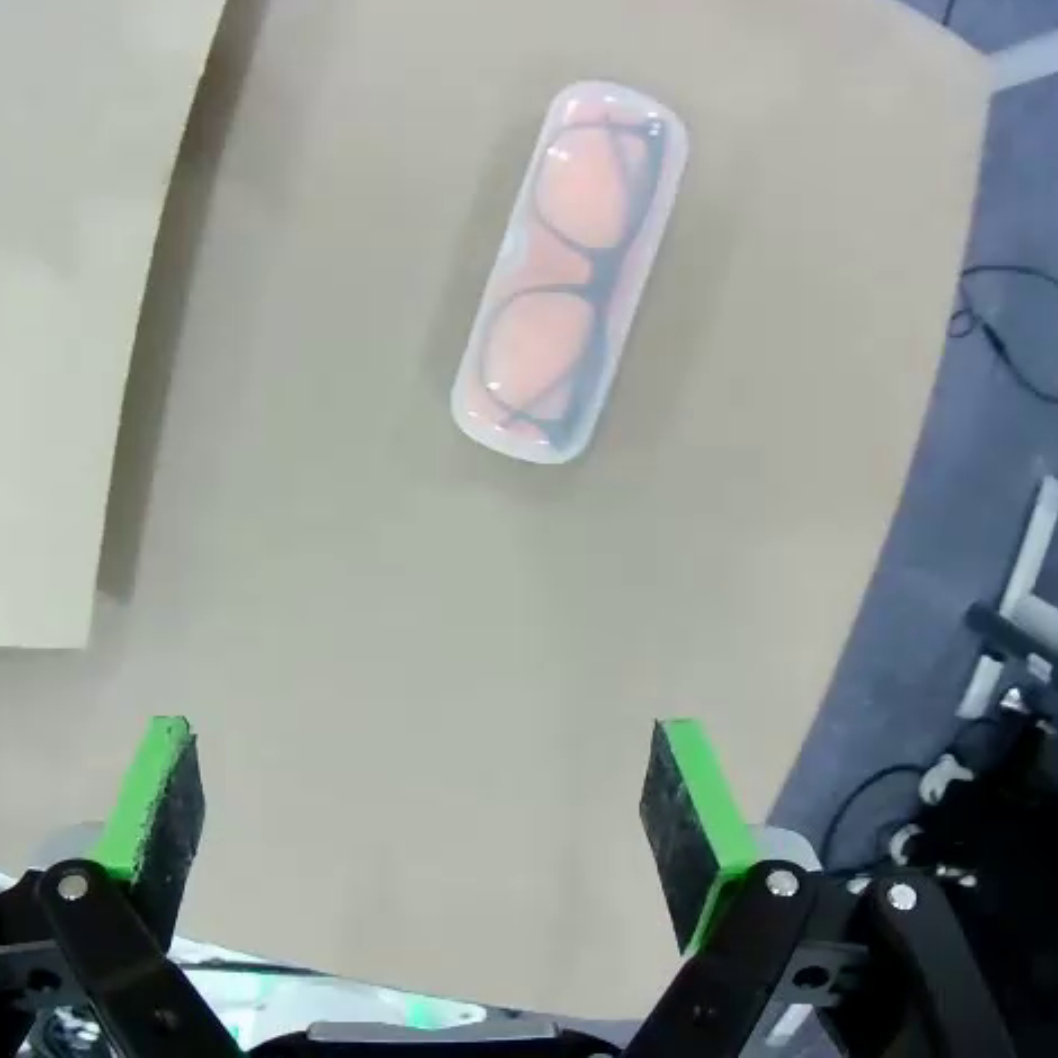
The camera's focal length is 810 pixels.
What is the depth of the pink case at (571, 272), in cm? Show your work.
True size ≈ 6.5 cm
Opposite edges: (500, 248), (641, 297)
Size in the image = √((641 − 500)² + (297 − 248)²) = 149 px
Depth = focal length × true size ÷ size in the image = 810 × 6.5 ÷ 149 = 35.3 cm
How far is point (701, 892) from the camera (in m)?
0.102
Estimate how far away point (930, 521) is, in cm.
112.5
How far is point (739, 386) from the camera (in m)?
0.348
